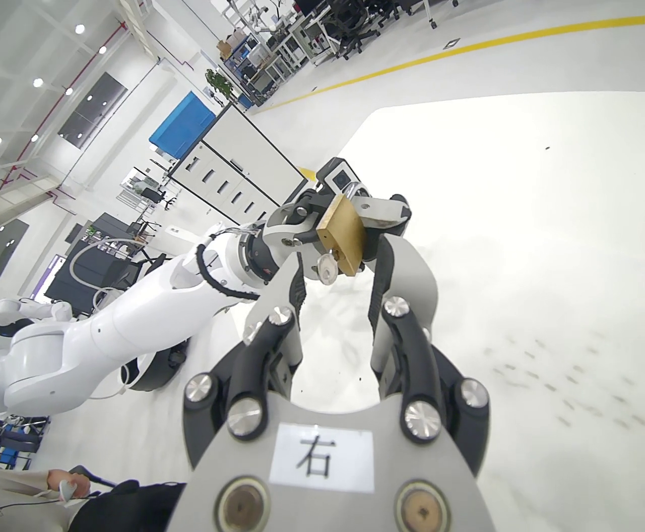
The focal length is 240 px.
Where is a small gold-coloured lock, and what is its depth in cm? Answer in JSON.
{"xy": [342, 234], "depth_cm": 15.3}
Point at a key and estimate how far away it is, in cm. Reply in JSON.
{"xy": [327, 267], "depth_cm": 14.7}
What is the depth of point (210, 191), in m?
2.08
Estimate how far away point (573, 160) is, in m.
0.24
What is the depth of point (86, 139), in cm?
468.6
